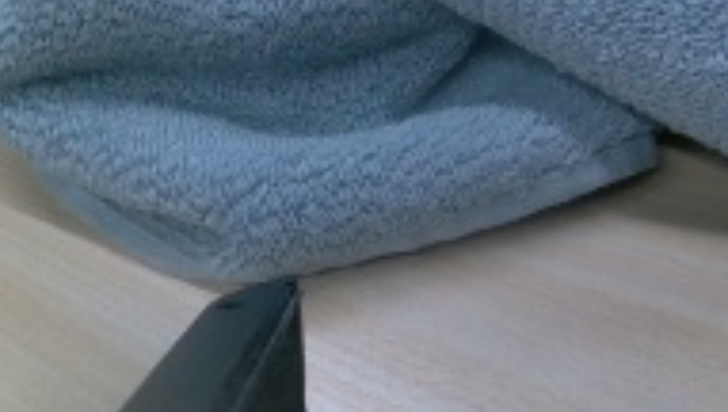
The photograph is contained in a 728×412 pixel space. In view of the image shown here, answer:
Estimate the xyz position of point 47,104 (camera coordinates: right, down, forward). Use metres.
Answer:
(-0.068, -0.021, 0.193)

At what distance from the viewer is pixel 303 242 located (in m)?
0.17

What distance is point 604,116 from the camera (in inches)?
6.62

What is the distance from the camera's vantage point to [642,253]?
159 millimetres

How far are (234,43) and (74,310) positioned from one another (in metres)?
0.07

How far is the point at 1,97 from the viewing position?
7.73 inches

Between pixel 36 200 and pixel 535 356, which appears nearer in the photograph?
pixel 535 356

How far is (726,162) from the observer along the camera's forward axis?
170mm

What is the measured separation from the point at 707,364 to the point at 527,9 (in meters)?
0.07

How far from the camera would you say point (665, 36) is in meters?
0.15

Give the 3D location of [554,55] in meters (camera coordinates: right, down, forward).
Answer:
(0.038, -0.029, 0.162)

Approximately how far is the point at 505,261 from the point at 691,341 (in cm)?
4.1

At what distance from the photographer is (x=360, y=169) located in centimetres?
17.0

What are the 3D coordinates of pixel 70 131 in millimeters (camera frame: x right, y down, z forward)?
(-62, -15, 189)

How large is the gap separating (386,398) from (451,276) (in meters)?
0.03

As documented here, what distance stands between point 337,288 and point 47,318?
0.07m

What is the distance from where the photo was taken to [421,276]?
0.17 metres

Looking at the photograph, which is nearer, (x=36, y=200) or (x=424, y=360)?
(x=424, y=360)

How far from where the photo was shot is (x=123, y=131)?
186 mm

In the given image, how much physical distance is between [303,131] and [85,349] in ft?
0.22
